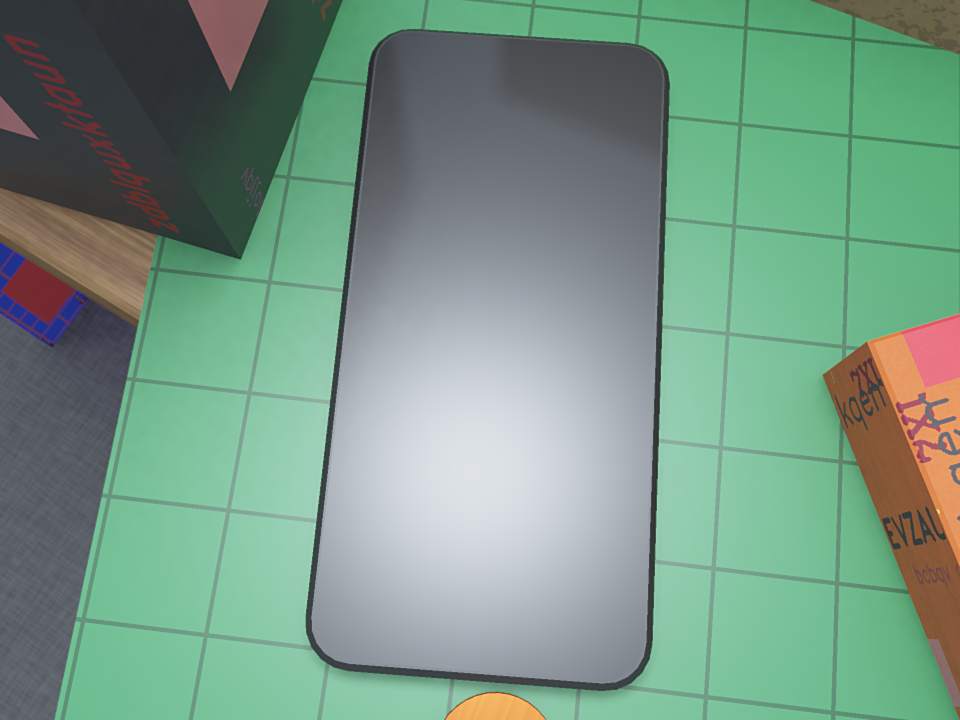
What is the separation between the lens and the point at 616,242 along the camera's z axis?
0.741 feet

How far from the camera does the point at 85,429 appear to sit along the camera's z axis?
94.3 cm

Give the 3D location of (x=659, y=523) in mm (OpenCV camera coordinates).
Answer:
(38, 35, 218)

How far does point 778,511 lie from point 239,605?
115mm

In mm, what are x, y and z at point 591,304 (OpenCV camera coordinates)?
(24, -12, 222)

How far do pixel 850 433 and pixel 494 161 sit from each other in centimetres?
9.8

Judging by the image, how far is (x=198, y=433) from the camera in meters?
0.223

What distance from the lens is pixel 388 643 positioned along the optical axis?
8.04 inches

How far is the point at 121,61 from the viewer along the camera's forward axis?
0.506 feet

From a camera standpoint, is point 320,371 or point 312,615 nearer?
point 312,615

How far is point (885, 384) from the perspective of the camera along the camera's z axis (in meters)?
0.197

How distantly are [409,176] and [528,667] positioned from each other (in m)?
0.108

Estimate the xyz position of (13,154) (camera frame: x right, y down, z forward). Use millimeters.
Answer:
(-95, -42, 210)

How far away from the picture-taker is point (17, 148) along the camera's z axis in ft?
0.673

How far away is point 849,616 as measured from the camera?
21.4 cm

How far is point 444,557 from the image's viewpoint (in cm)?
20.9

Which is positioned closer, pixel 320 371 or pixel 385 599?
pixel 385 599

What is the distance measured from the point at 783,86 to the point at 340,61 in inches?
4.17

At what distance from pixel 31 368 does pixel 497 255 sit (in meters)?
0.846

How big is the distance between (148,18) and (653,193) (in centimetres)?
11.5
